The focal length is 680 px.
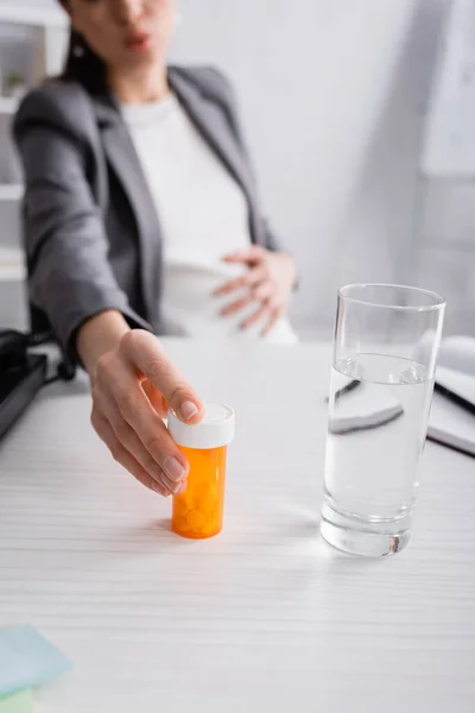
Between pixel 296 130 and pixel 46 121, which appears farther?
pixel 296 130

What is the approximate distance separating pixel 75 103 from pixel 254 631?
926mm

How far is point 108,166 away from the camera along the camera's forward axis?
1.13 metres

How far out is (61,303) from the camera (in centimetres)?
79

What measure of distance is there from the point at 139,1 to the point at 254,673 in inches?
43.9

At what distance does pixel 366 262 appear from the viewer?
3061mm

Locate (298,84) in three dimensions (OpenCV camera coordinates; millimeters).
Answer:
(253, -1123, 2811)

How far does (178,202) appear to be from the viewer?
50.4 inches

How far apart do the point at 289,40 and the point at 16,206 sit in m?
1.28

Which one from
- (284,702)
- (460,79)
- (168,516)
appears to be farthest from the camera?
(460,79)

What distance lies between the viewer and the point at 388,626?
0.42 metres

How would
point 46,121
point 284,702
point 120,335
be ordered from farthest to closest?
1. point 46,121
2. point 120,335
3. point 284,702

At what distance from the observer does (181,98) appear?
135 centimetres

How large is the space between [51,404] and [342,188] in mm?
2436

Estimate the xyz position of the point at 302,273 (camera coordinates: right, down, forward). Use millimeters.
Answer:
(292, -372, 3062)

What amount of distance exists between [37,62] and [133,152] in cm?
162

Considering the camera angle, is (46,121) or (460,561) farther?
(46,121)

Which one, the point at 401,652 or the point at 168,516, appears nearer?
the point at 401,652

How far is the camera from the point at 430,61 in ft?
9.24

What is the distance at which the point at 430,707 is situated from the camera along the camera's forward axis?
363 millimetres

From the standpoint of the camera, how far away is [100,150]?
3.62 ft

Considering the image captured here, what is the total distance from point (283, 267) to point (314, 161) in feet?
5.86

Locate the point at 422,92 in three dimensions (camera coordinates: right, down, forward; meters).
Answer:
(0.77, -1.11, 2.84)
